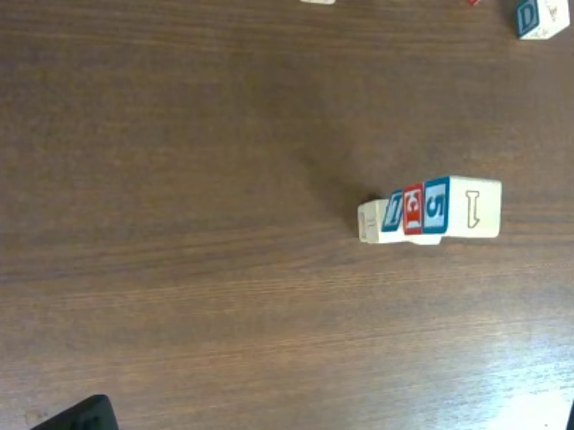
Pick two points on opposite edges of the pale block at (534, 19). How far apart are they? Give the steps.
True span ≈ 4.3 cm
Edges: (516, 19), (569, 19)
Span in pixels = 569 - 516 = 53 px
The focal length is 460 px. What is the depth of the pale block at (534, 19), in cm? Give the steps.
Depth = focal length · true span / span in pixels = 460 · 4.3 / 53 = 37.3 cm
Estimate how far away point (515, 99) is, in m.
0.41
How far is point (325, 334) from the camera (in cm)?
37.3
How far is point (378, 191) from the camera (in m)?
0.38
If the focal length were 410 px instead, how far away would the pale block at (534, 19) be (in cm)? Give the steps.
Depth = focal length · true span / span in pixels = 410 · 4.3 / 53 = 33.3 cm
